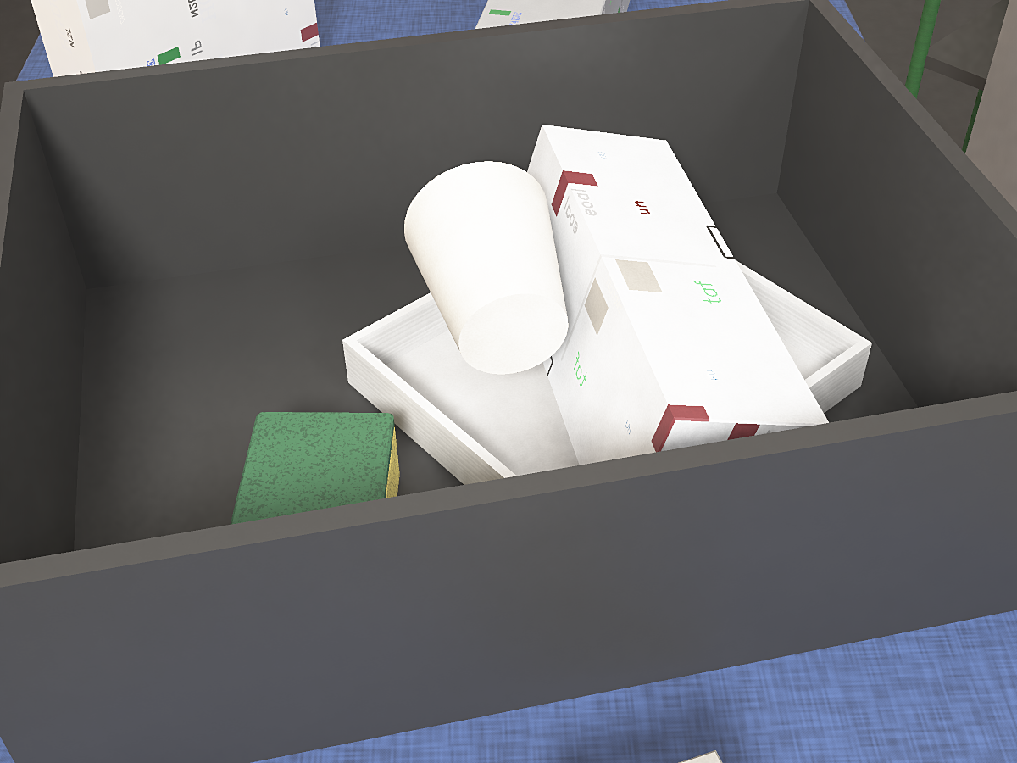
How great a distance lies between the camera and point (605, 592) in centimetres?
42.3

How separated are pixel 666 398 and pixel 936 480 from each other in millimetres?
98

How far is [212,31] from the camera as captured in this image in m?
0.733

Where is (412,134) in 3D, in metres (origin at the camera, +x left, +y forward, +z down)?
(0.049, 0.622, -0.125)

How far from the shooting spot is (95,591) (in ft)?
1.203

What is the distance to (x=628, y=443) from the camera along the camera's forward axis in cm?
47.9

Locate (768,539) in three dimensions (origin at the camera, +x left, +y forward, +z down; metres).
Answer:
(-0.089, 0.423, 0.054)

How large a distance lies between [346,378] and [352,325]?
0.039 meters

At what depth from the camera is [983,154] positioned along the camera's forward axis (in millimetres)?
1154

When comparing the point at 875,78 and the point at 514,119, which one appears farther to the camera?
the point at 514,119

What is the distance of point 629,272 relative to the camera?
0.509 metres

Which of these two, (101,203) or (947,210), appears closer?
(947,210)

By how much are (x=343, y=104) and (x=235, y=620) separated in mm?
299

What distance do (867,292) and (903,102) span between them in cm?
10.0

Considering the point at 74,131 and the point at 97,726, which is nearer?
the point at 97,726

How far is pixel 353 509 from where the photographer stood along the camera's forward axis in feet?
1.236

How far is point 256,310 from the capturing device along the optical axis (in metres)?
0.628
